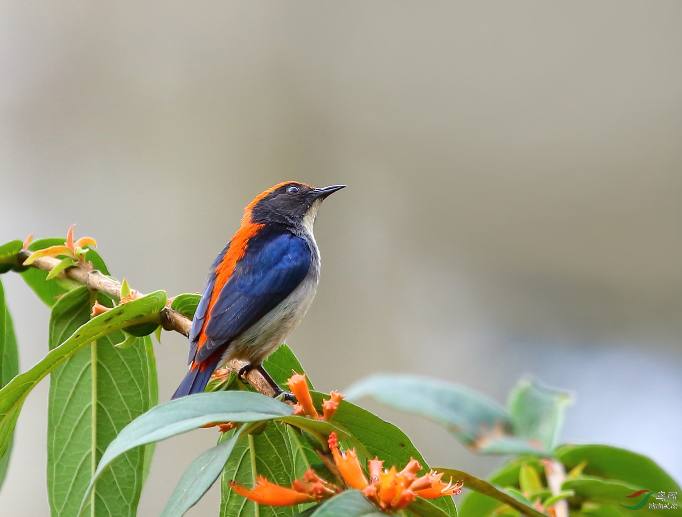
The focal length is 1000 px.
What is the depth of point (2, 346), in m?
0.245
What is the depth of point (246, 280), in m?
0.294
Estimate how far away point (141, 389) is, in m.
0.236
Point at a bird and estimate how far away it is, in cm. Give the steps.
Location: (257, 285)
Edge pixels: (202, 391), (308, 185)
Span in pixels = √((308 − 202)² + (391 − 185)²) = 232 px
Actual span ≈ 7.0 cm
Distance = focal length × actual span / span in pixels = 1000 × 7.0 / 232 = 30.2 cm
